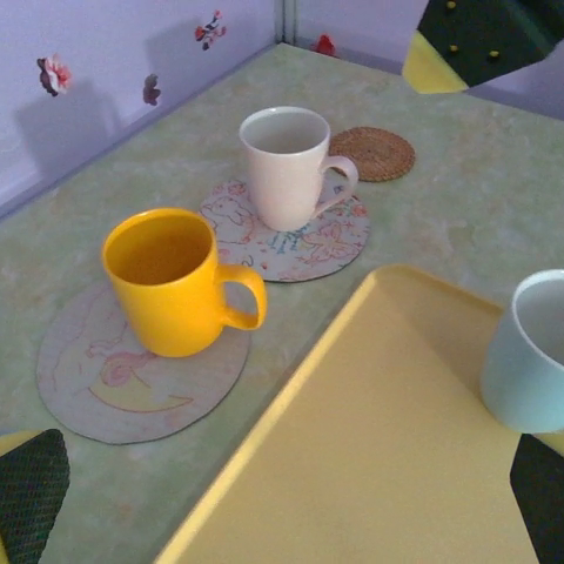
Given the location of the bare brown woven coaster seen at column 382, row 155, the move that brings the yellow cup seen at column 160, row 257 there in camera terms is 22.0 centimeters right, 13.3 centimeters up and 18.2 centimeters forward.
In the image, the bare brown woven coaster seen at column 382, row 155 is, relative to the white cup seen at column 286, row 140, on the right.
Horizontally in the image, the white cup seen at column 286, row 140 is, relative to the yellow tray seen at column 377, row 461, to the left.
Vertical direction of the white cup seen at column 286, row 140 from the yellow cup seen at column 160, row 257 in the frame: up
The way the yellow tray seen at column 377, row 461 must go, vertically in the frame, to land at the white cup seen at column 286, row 140 is up.
Pushing the bare brown woven coaster seen at column 382, row 155 to the yellow tray seen at column 377, row 461 moves it, in depth from the camera, closer
